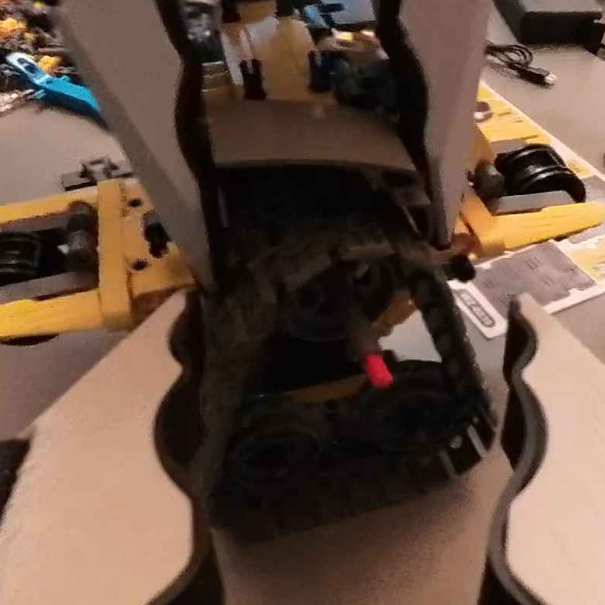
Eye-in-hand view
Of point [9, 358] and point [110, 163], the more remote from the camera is point [110, 163].
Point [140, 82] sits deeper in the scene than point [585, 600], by 70 mm.
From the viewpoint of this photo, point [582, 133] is 365 mm away.
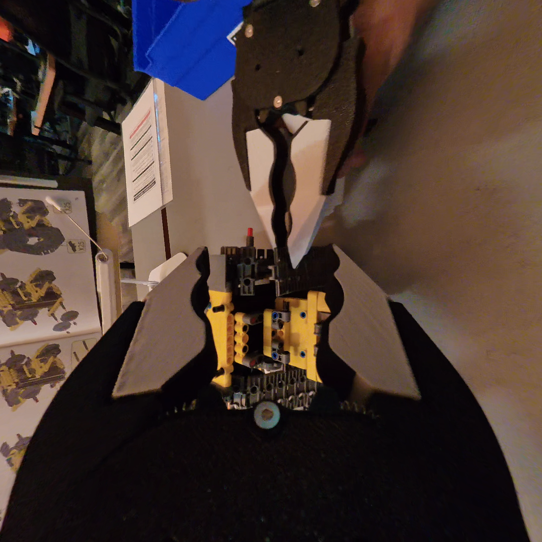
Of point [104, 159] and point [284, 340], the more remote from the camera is point [104, 159].
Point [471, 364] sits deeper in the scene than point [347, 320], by 94 mm.
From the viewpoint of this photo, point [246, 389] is 182 mm away.
